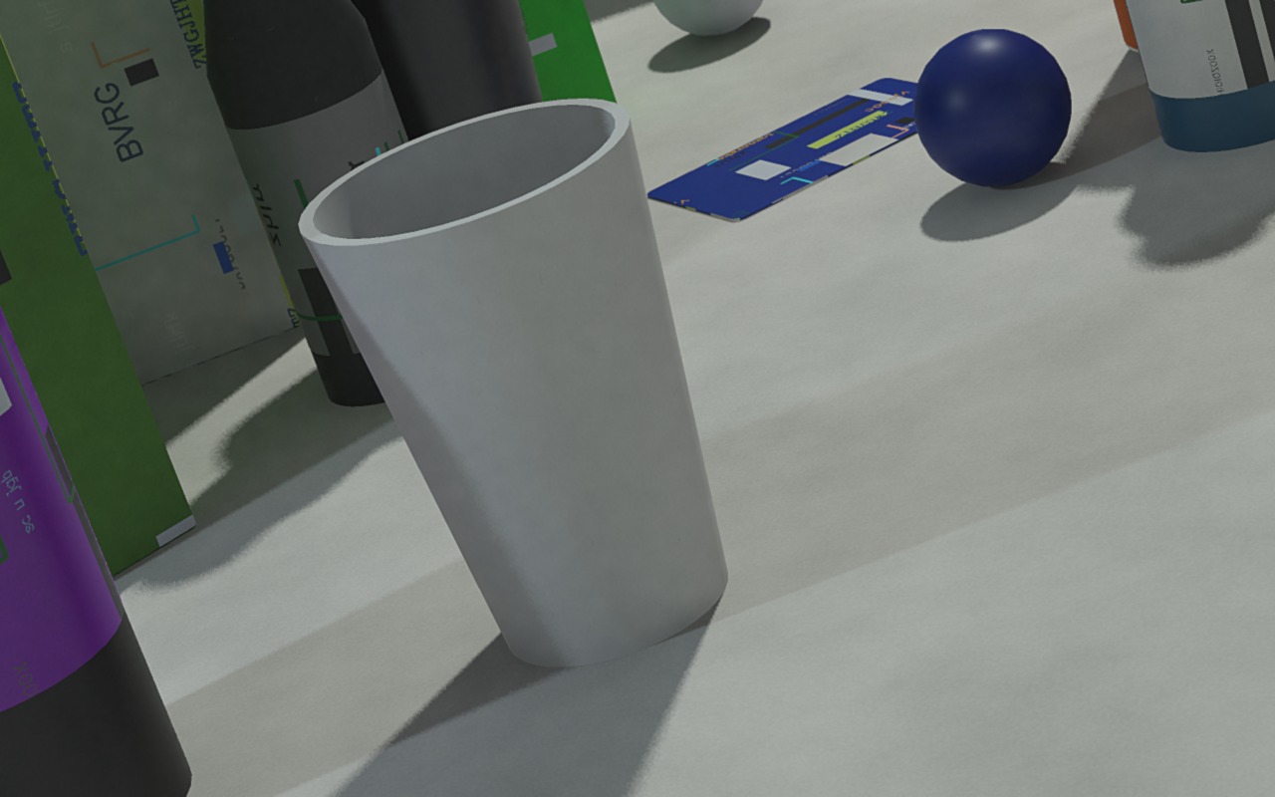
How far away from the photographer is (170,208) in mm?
924

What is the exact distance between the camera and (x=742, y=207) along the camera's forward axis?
0.91 meters

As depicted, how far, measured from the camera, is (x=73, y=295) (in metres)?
0.80

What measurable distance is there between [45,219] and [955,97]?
231mm

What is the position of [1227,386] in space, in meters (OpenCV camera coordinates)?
(0.126, -0.003, 0.709)

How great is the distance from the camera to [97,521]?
2.641 feet

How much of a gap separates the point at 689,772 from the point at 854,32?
0.46 m

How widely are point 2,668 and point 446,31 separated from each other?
279mm

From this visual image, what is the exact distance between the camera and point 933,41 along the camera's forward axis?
1003 millimetres

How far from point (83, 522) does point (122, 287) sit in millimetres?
268

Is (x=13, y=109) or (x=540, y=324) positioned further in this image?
(x=13, y=109)

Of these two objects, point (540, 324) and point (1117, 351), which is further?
point (1117, 351)

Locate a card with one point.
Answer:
(797, 153)

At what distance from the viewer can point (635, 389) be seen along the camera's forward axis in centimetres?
66.2

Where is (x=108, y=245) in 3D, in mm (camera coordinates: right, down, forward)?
(-147, -42, 923)

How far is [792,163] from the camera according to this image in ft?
3.07

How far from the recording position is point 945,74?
2.783ft

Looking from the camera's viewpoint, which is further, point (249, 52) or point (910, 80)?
point (910, 80)
